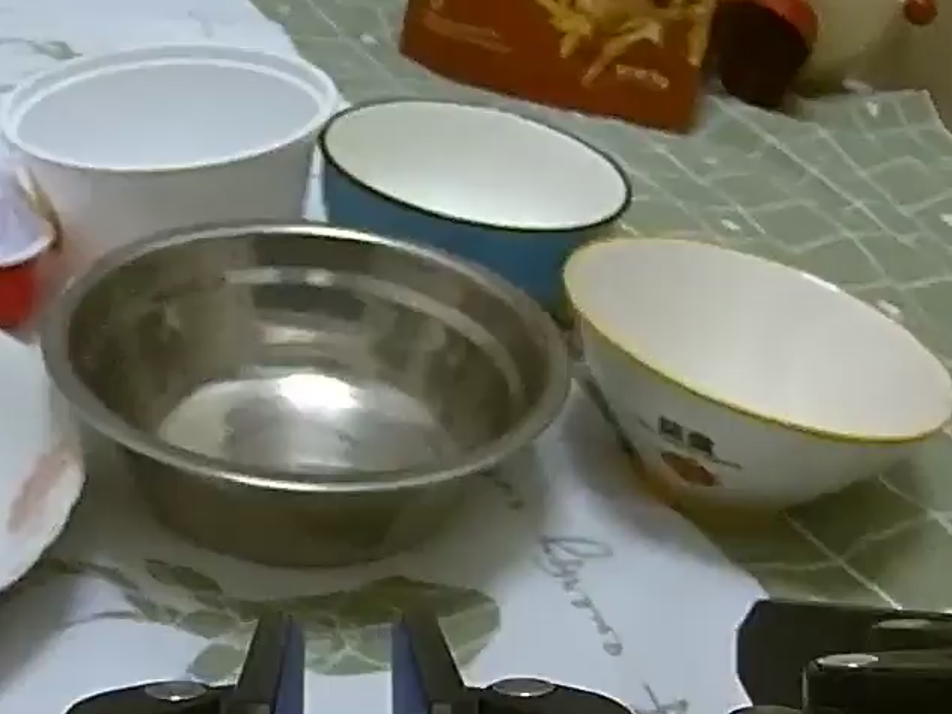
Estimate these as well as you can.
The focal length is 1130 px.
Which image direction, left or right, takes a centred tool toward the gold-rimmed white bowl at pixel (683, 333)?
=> right
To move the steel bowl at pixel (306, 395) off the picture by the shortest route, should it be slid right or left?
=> left
